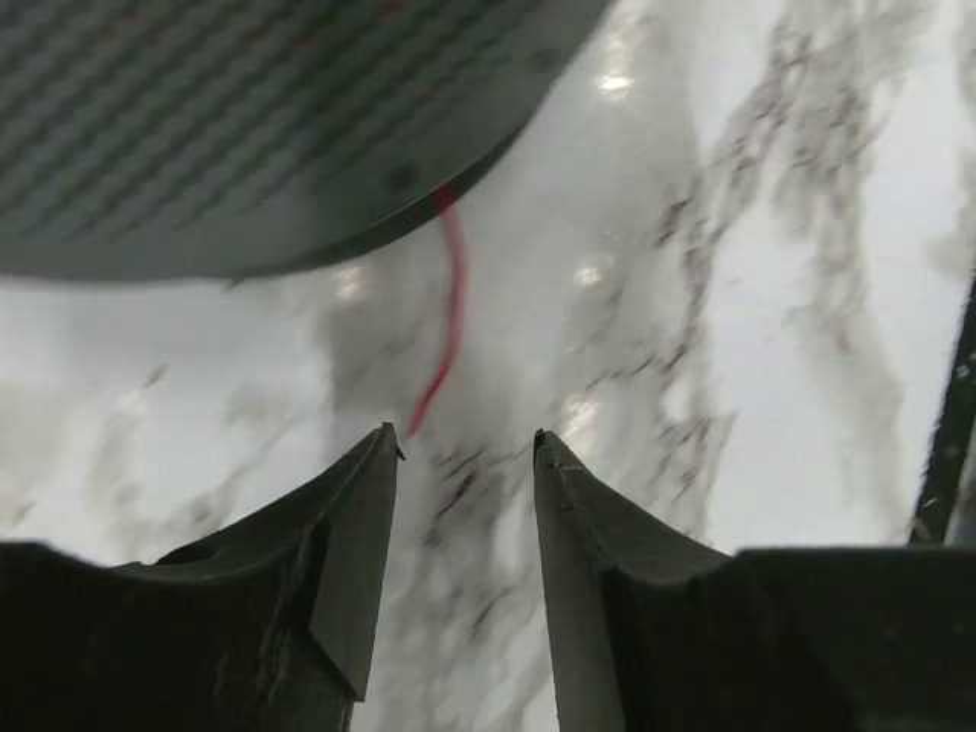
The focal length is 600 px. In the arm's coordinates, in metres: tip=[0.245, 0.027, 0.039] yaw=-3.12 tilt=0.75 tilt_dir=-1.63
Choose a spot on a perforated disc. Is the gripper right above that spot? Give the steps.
Perforated disc: at (231, 139)
Going straight down, the gripper lands at: (464, 427)
Gap right in the image ≈ -0.036 m
Gap up in the image ≈ 0.061 m
Image right, in the arm's axes = (cos(yaw), sin(yaw)) = (cos(-3.12), sin(-3.12)) = (-1.000, -0.022)
Image up, in the arm's axes = (-sin(yaw), cos(yaw)) = (0.022, -1.000)
Move = gap right × image right + gap up × image up = -0.036 × (-1.000, -0.022) + 0.061 × (0.022, -1.000) = (0.037, -0.060) m
New position = tip + move = (0.245, 0.027) + (0.037, -0.060) = (0.282, -0.033) m
Length of the move = √(0.037² + (-0.060)²) = 0.070 m
Lined up (within 0.02 m)? 0.070 ≥ 0.02, so no
